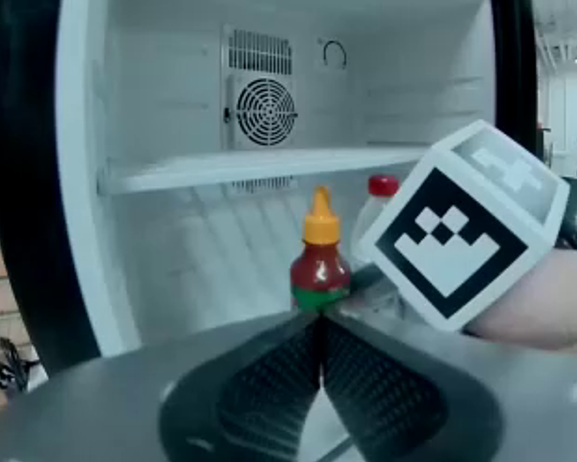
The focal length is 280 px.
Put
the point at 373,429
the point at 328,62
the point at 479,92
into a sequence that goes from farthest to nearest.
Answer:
the point at 328,62 → the point at 479,92 → the point at 373,429

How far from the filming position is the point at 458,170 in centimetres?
9.8

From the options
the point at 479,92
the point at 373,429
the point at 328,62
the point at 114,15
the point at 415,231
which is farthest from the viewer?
the point at 328,62

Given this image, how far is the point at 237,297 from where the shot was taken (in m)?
0.37

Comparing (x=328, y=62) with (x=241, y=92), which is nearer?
(x=241, y=92)

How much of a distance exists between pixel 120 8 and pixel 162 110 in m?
0.11

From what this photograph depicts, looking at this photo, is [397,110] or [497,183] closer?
[497,183]

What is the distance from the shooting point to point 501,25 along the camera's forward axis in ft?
0.71

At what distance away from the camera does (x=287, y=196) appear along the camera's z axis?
0.37m

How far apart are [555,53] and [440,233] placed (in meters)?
6.36

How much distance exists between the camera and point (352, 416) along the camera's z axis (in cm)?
10.0

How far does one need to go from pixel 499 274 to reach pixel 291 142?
0.29m

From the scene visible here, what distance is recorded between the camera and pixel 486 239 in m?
0.10

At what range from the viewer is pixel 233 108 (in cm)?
28.9

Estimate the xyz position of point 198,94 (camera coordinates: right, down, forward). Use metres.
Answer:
(-0.098, -0.140, 0.267)

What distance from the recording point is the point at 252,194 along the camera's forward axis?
344mm

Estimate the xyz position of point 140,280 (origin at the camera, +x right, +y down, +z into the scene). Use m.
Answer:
(-0.155, 0.055, 0.286)

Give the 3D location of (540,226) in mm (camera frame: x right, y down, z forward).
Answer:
(93, 3, 83)

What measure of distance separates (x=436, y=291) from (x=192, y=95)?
0.28 metres

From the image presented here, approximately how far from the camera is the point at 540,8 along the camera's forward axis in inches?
81.71

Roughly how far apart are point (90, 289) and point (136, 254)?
21.6 cm

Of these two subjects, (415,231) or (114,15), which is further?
(114,15)

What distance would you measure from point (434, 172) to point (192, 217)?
260 mm
